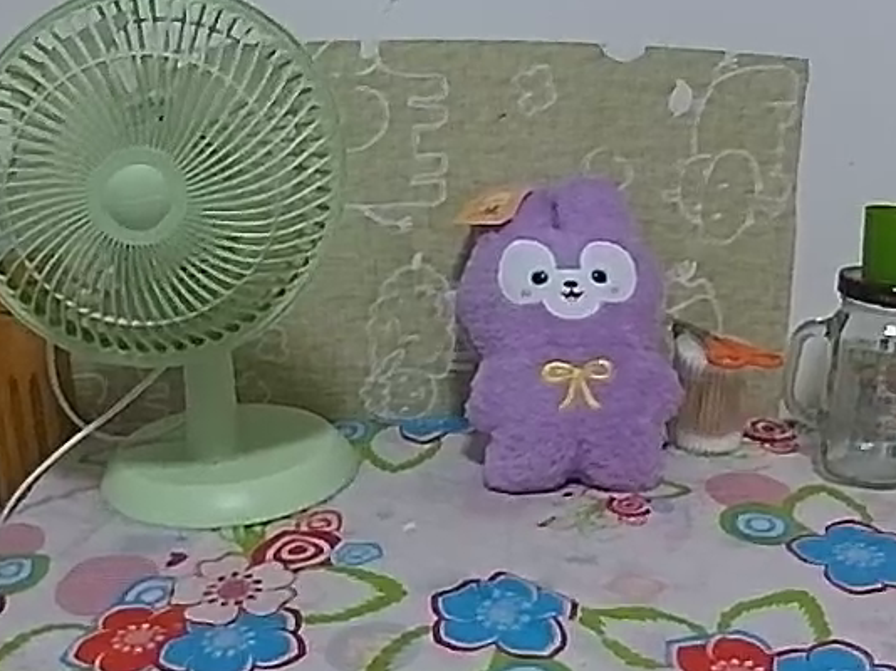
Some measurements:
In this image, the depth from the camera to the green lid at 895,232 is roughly 62 cm.
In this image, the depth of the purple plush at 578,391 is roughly 65 cm.
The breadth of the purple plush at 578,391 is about 13 cm.
